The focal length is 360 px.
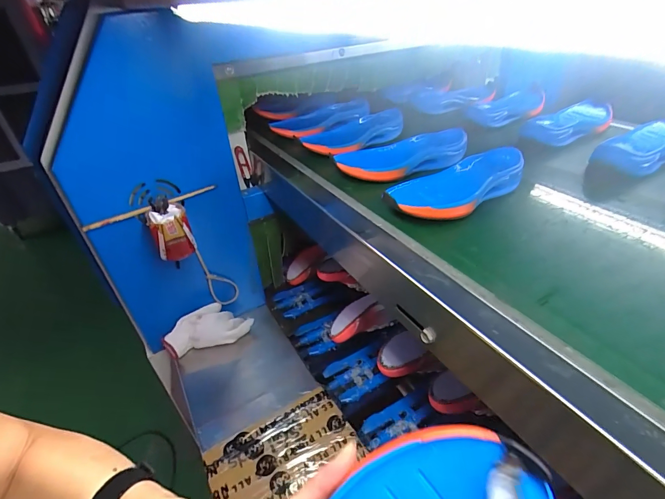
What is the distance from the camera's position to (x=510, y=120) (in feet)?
2.51

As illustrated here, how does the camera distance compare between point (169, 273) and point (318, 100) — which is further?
point (318, 100)

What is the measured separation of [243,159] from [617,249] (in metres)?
0.62

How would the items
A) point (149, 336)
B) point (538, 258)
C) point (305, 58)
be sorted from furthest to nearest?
1. point (149, 336)
2. point (305, 58)
3. point (538, 258)

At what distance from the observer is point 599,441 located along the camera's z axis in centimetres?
54.0

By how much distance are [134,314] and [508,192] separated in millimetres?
745

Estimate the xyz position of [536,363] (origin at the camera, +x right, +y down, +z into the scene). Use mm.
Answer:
(167, 93, 291)

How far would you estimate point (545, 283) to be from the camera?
37.6cm

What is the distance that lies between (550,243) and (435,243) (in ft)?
0.44

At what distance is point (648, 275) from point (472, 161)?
26.5 centimetres

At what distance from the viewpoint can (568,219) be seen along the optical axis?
1.511ft

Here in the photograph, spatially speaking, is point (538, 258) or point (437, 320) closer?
point (538, 258)

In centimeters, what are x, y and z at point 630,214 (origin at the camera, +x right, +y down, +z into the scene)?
(39.2, -4.6, 46.8)

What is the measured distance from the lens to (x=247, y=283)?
834mm

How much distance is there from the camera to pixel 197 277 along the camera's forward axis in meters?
0.74

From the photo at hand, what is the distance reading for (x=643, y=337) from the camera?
315 millimetres

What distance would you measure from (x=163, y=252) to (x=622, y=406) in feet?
2.09

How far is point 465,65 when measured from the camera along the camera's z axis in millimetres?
875

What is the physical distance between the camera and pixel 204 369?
0.81 m

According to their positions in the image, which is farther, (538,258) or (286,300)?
(286,300)

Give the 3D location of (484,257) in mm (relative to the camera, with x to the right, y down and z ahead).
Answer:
(179, 9, 418)

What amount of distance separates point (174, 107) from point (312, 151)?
0.24 metres

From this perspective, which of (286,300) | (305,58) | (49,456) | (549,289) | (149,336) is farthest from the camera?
(286,300)
